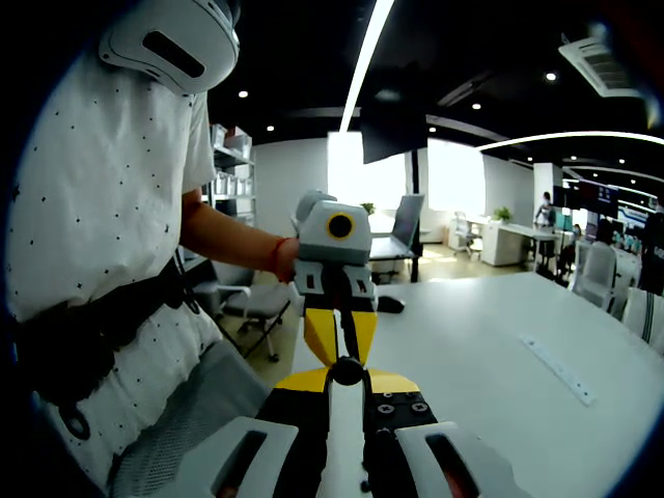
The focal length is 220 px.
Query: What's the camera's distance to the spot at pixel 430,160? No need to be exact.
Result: roughly 416 cm
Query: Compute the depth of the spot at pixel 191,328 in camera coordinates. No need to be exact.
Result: roughly 21 cm
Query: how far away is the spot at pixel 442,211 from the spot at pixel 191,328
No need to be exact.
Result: roughly 503 cm
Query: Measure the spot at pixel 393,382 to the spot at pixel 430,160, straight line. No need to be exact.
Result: roughly 507 cm
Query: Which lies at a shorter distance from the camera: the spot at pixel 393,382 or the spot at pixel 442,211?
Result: the spot at pixel 393,382
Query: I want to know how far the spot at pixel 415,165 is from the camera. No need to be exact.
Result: roughly 94 cm
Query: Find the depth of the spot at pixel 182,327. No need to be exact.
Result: roughly 19 cm
